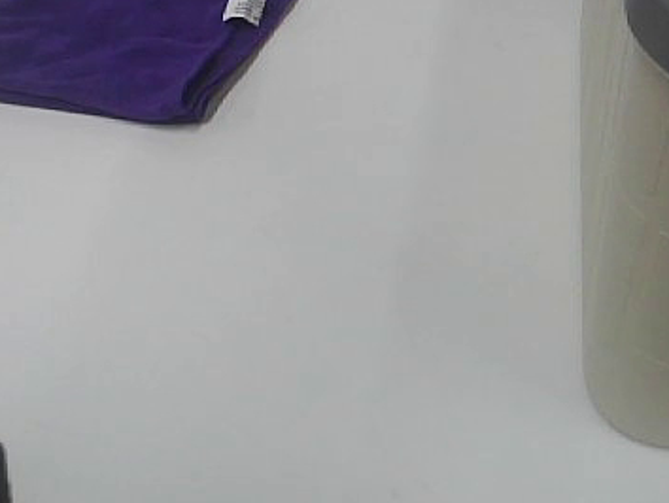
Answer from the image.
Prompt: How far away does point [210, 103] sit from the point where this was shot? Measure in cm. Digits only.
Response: 55.1

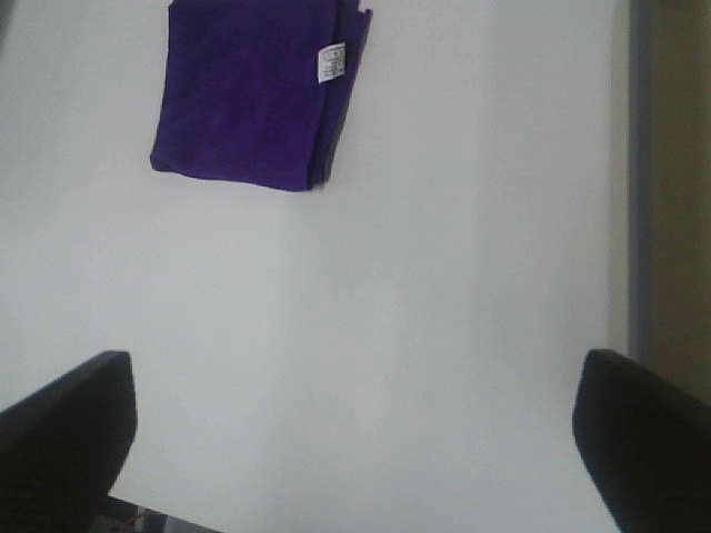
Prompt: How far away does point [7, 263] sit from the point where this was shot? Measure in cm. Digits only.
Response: 52.7

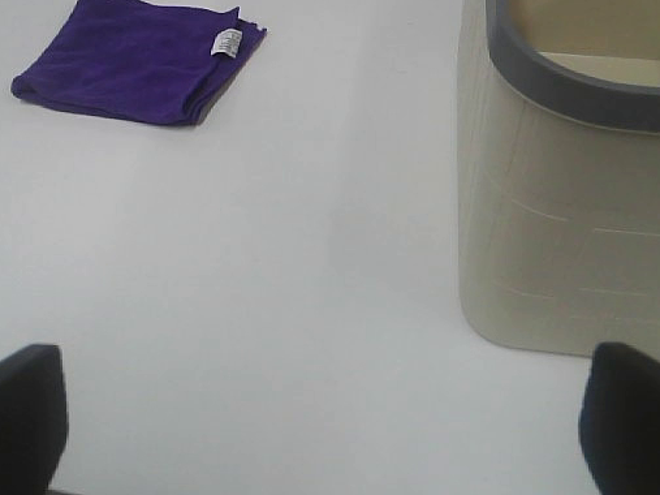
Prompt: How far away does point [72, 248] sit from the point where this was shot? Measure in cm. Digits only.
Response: 44.8

